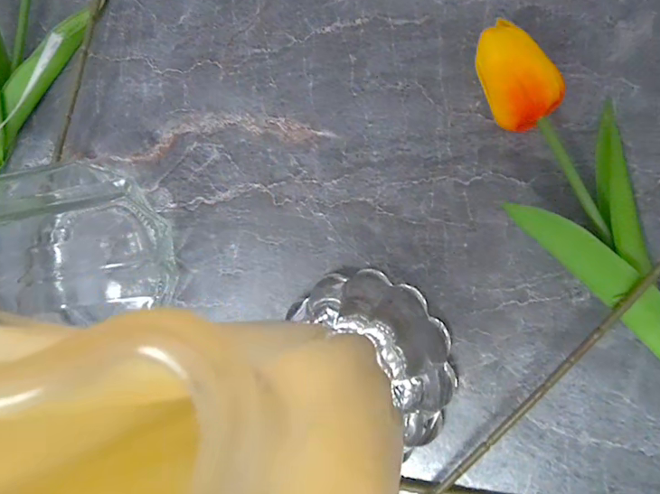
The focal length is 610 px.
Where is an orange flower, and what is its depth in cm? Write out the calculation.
Pixel: (518, 75)
Edge pixels: (480, 36), (544, 117)
Apparent span = √((544 − 480)² + (117 − 36)²) = 103 px
Actual span ≈ 4.3 cm
Distance from the camera = focal length × actual span ÷ apparent span = 610 × 4.3 ÷ 103 = 25.5 cm
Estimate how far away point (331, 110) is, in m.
0.308
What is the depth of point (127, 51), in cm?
34.1
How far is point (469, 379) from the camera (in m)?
0.294
